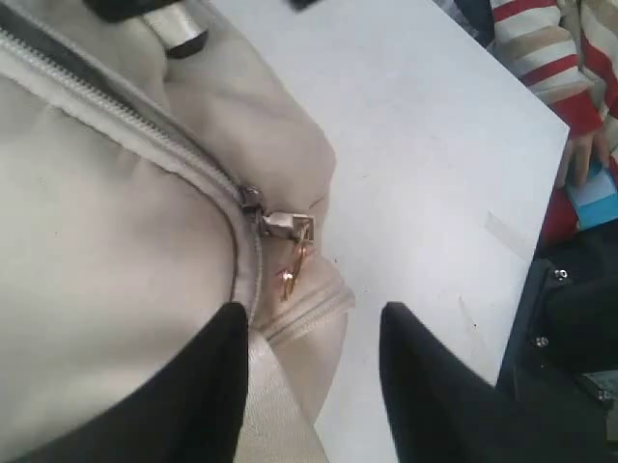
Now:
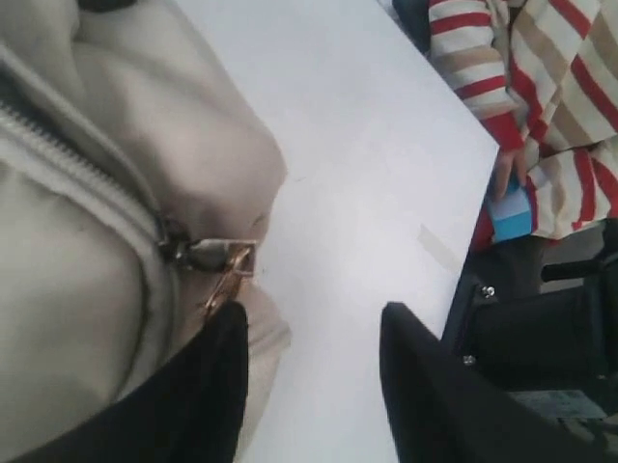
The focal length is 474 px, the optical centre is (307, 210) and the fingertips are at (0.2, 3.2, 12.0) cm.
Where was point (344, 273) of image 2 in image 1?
[408, 256]
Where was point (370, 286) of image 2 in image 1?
[435, 268]
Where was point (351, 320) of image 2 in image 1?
[418, 298]
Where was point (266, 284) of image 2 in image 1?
[329, 256]
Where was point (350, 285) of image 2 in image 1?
[414, 266]
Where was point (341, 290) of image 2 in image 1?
[406, 271]
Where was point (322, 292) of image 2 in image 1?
[386, 272]
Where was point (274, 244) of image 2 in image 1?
[338, 230]
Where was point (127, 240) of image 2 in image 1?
[220, 205]
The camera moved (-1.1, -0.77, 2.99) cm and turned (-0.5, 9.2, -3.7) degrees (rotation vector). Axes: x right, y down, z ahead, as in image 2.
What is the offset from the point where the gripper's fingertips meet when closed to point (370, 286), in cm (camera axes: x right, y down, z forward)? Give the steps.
Match in image 1: (435, 268)
Lens distortion: small
With the camera's turn undone = (435, 268) rotated by (0.5, -9.2, 3.7) degrees = (352, 268)
Parallax in x = 352 - 370 = -18 px
Pixels from centre = 352 - 307 = 45 px
Depth = (focal length × move right - pixels from centre × move ahead) / parallax = (474 × (-1.1) - 45 × 2.99) / (-18) = (-521.4 - 134.55) / (-18) = -655.95 / (-18) = 36.4 cm
Right of the camera = (x - centre x) × depth / focal length = (370 - 307) × 36.4 / 474 = 4.8 cm
Down from the camera = (y - centre y) × depth / focal length = (286 - 210) × 36.4 / 474 = 5.8 cm
Offset = (right, down, depth) - fingertips = (4.8, 5.8, 36.4) - (0.2, 3.2, 12.0) = (4.6, 2.6, 24.4) cm
Would closing now pinch that exact spot? no
